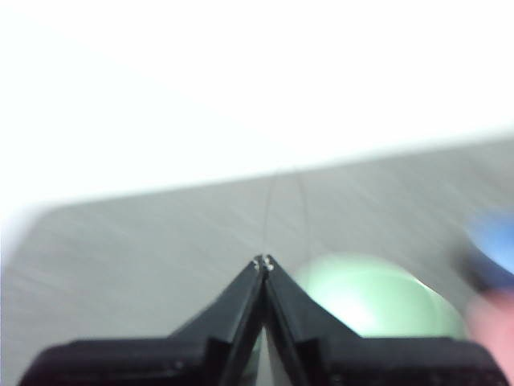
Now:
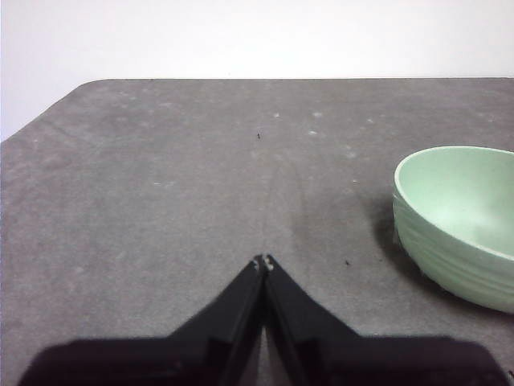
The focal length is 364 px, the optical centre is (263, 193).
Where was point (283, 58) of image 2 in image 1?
[213, 164]
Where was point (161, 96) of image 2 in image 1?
[109, 218]
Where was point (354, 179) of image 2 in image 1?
hidden
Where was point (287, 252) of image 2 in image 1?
hidden
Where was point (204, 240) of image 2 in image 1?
hidden
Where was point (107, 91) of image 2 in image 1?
[57, 220]
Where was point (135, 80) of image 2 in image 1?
[82, 202]
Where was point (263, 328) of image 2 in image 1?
on the gripper
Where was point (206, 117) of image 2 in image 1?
[153, 237]
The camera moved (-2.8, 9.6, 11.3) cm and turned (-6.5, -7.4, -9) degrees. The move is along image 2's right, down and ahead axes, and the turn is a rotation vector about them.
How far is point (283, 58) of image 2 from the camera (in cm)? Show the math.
Same point in image 1: (213, 164)
Lens distortion: small
Without the rotation = (213, 164) rotated by (6.5, 7.4, 9) degrees = (268, 119)
Disparity in y = 119 - 58 = 61 px
Pixels from centre = 119 - 193 = -74 px
Depth = (focal length * move down - pixels from centre * move ahead) / disparity = (364 * 9.6 - (-74) * 11.3) / 61 = (3494.4 - (-836.2)) / 61 = 4330.6 / 61 = 71.0 cm
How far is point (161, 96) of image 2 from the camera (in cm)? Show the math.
Same point in image 1: (109, 218)
Lens distortion: small
Without the rotation = (109, 218) rotated by (6.5, 7.4, 9) degrees = (163, 157)
Disparity in y = 157 - 96 = 61 px
Pixels from centre = 157 - 193 = -36 px
Depth = (focal length * move down - pixels from centre * move ahead) / disparity = (364 * 9.6 - (-36) * 11.3) / 61 = (3494.4 - (-406.8)) / 61 = 3901.2 / 61 = 64.0 cm
